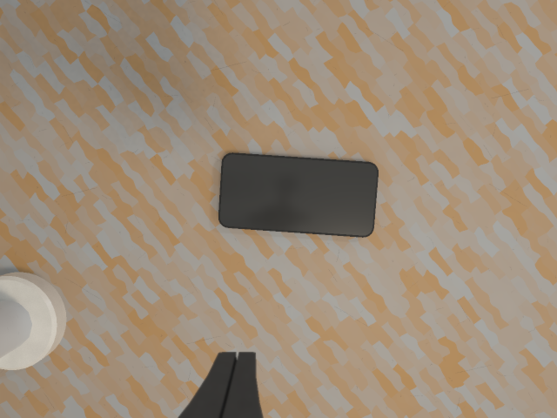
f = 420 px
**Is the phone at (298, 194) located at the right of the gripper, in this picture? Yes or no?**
Yes

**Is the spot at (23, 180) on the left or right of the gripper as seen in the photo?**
Left

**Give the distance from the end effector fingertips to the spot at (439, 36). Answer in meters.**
~0.367 meters

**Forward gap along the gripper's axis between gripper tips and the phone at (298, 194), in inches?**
~10.6 inches

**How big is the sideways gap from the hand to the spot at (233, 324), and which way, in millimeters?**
Left: 37 millimeters

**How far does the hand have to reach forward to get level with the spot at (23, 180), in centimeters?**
~28.0 centimeters

